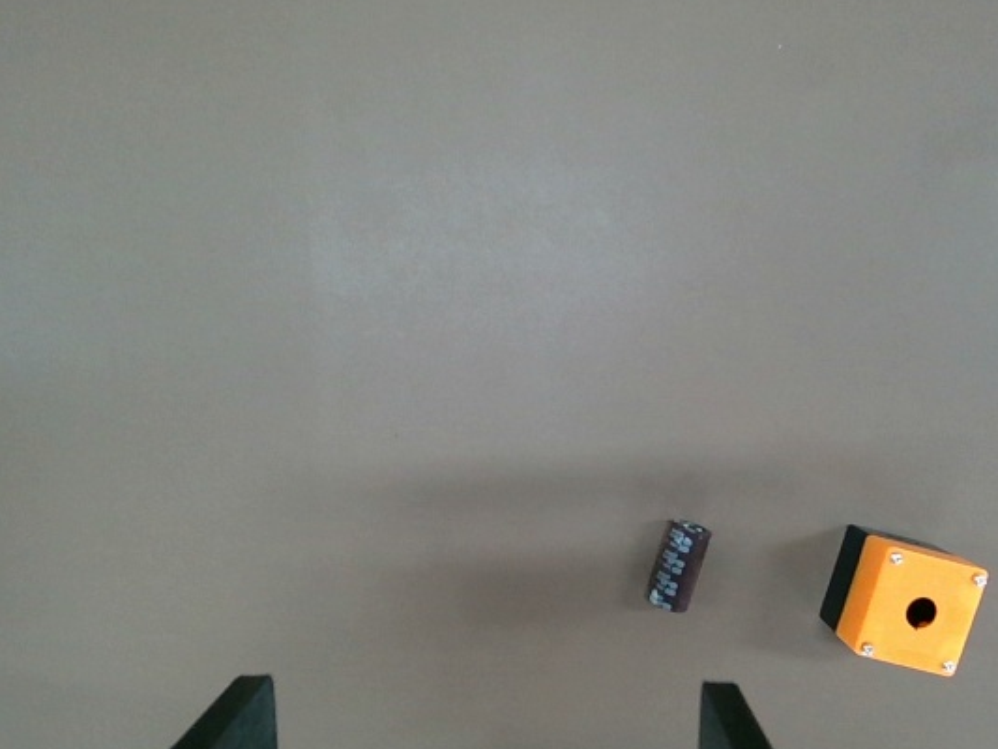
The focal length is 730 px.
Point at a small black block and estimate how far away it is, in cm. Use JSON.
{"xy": [682, 566], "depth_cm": 50.8}
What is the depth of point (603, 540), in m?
0.53
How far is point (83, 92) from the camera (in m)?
0.49
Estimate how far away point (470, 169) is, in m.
0.50
